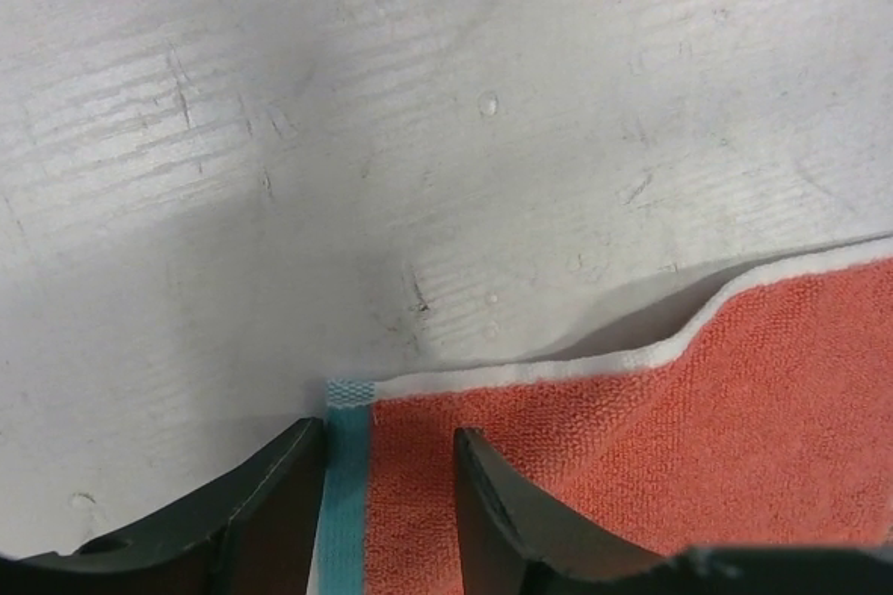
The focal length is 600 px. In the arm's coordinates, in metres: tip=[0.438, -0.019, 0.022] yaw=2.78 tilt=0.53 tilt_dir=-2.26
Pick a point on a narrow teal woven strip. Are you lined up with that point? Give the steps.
Narrow teal woven strip: at (351, 399)
Where the gripper would land: (384, 431)
Offset right in the picture ≈ -0.009 m
Offset up in the picture ≈ 0.009 m
Picture right, in the arm's axes = (cos(yaw), sin(yaw)) = (cos(2.78), sin(2.78)) = (-0.935, 0.354)
Picture up, in the arm's axes = (-sin(yaw), cos(yaw)) = (-0.354, -0.935)
Move = offset right × picture right + offset up × picture up = -0.009 × (-0.935, 0.354) + 0.009 × (-0.354, -0.935) = (0.005, -0.012) m
Goal = tip + move = (0.438, -0.019) + (0.005, -0.012) = (0.443, -0.031) m
Distance to move = √(0.005² + (-0.012)²) = 0.013 m
Lined up (within 0.02 m)? 0.013 < 0.02, so yes
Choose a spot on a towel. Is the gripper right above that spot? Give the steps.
Towel: at (744, 429)
Where the gripper would land: (384, 431)
Offset right in the picture ≈ 0.109 m
Offset up in the picture ≈ -0.011 m
Picture right, in the arm's axes = (cos(yaw), sin(yaw)) = (cos(2.78), sin(2.78)) = (-0.935, 0.354)
Picture up, in the arm's axes = (-sin(yaw), cos(yaw)) = (-0.354, -0.935)
Move = offset right × picture right + offset up × picture up = 0.109 × (-0.935, 0.354) + (-0.011) × (-0.354, -0.935) = (-0.098, 0.049) m
Goal = tip + move = (0.438, -0.019) + (-0.098, 0.049) = (0.340, 0.030) m
Distance to move = √((-0.098)² + 0.049²) = 0.110 m
Lined up (within 0.02 m)? 0.110 ≥ 0.02, so no
